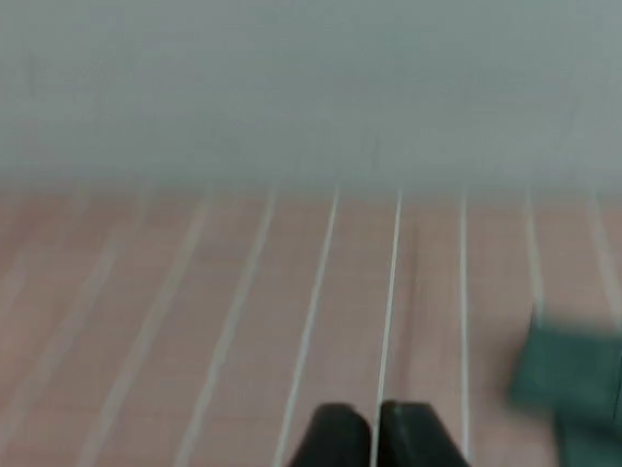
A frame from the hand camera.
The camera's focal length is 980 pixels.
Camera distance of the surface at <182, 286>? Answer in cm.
About 65.3cm.
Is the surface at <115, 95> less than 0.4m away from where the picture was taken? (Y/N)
N
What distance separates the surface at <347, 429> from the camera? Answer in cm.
Roughly 10.5cm.
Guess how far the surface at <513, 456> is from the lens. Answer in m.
Its depth is about 0.506m.
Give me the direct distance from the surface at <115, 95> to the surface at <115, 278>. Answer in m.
I'd say 0.146m.
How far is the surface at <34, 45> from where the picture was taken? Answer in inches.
Close to 27.7in.
